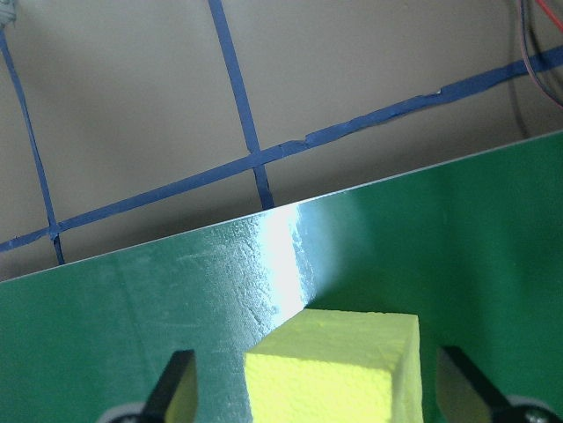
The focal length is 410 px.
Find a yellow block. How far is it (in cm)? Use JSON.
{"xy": [329, 366], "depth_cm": 14.9}
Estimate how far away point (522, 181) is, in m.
0.170
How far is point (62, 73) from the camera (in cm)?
37.9
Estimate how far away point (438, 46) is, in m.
0.239
